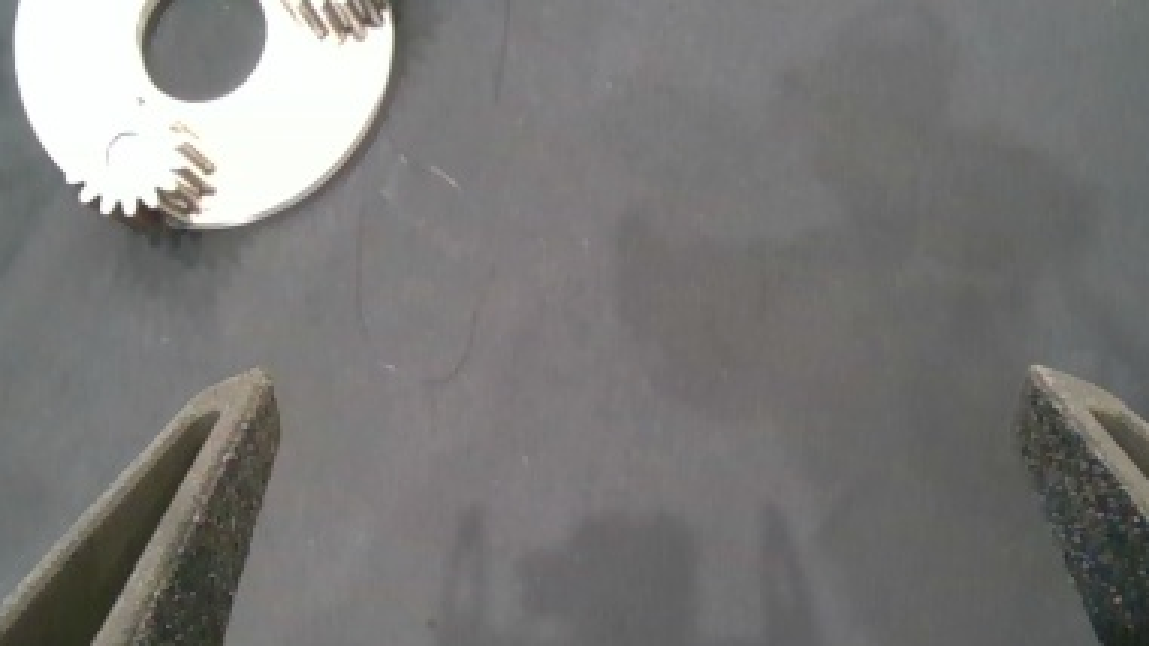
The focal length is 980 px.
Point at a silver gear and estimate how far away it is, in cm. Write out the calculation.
Pixel: (152, 176)
Opposite edges: (137, 216), (149, 126)
Size in the image = √((149 - 137)² + (216 - 126)²) = 91 px
Actual size ≈ 3.0 cm
Distance = focal length × actual size / size in the image = 980 × 3.0 / 91 = 32.3 cm
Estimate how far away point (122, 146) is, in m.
0.325
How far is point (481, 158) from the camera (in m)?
0.347
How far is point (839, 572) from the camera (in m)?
0.333
